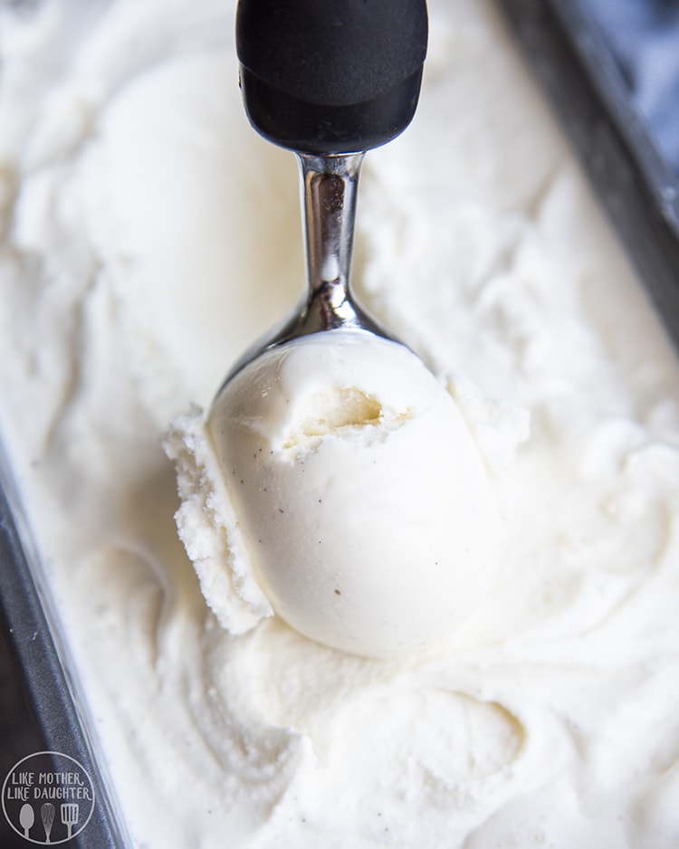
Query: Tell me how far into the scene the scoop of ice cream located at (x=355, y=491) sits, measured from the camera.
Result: About 24.8 cm.
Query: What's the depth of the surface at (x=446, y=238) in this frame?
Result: About 32.9 cm.
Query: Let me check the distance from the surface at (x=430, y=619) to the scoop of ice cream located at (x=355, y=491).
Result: About 3.2 cm.
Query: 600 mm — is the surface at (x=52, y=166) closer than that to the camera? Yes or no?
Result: Yes.
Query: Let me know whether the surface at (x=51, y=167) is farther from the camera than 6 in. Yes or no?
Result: Yes.
